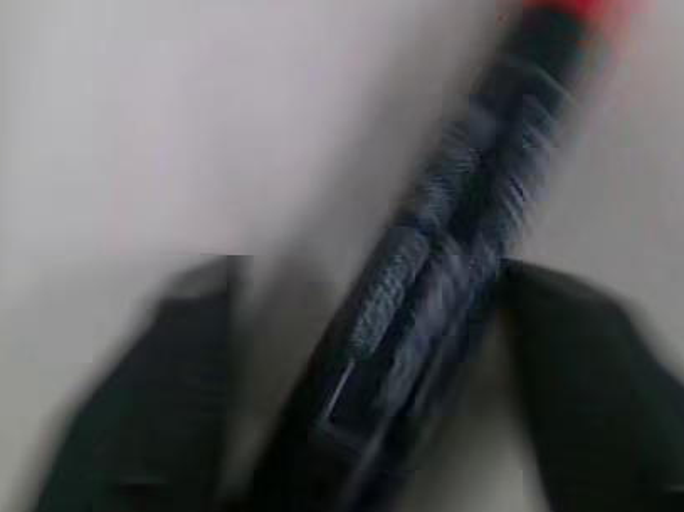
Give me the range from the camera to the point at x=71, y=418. The point at x=71, y=418 sits about 6.8 cm away.
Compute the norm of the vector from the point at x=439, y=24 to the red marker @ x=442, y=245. ~4.9 cm
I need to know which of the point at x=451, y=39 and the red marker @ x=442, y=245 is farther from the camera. The point at x=451, y=39 sits farther back.
